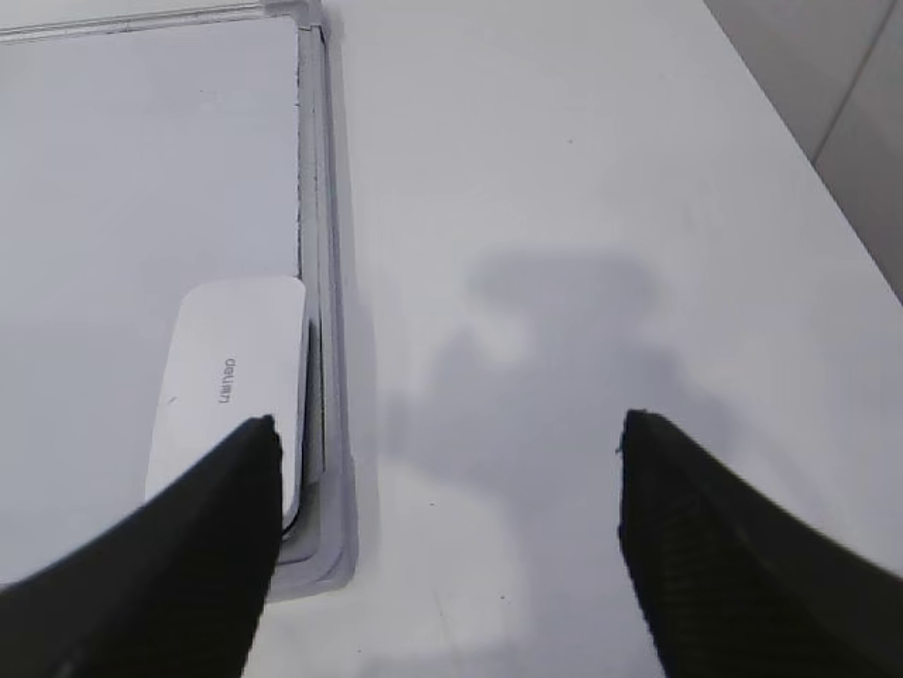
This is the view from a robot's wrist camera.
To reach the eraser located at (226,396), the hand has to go left.
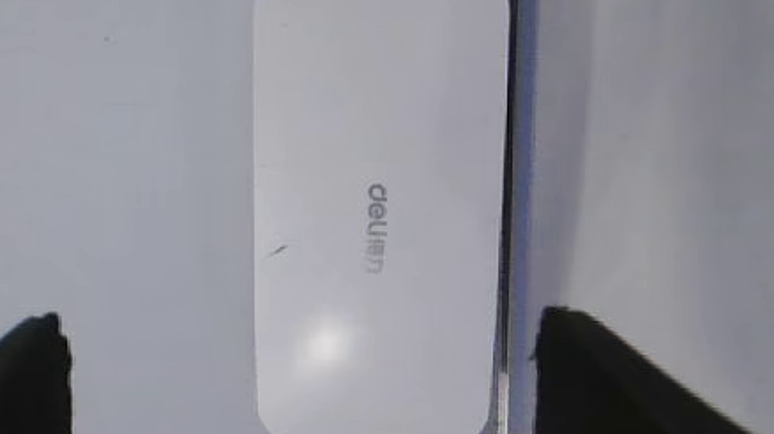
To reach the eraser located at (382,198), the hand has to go right.
